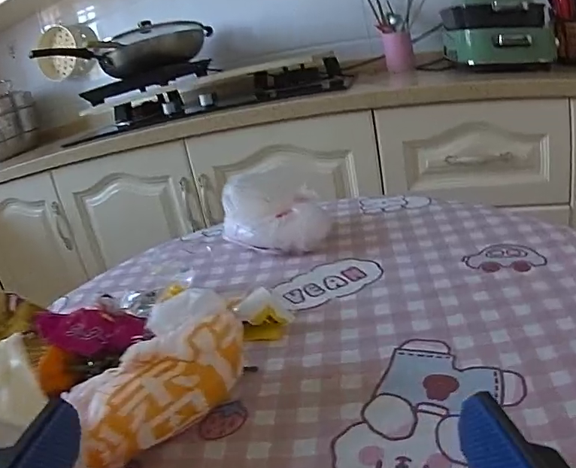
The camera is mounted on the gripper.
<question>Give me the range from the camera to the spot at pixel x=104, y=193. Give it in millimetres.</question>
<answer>1077 mm or so.</answer>
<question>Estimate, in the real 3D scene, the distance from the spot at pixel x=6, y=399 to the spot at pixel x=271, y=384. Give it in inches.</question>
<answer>About 6.0 in, straight-line.</answer>
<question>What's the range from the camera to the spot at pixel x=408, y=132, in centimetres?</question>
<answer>It's 86.5 cm away.</answer>
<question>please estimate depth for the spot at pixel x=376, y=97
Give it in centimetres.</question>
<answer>Estimated at 85.2 cm.</answer>
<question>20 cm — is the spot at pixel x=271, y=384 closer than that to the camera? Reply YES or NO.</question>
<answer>NO</answer>
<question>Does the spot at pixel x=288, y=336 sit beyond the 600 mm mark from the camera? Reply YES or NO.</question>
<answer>NO</answer>
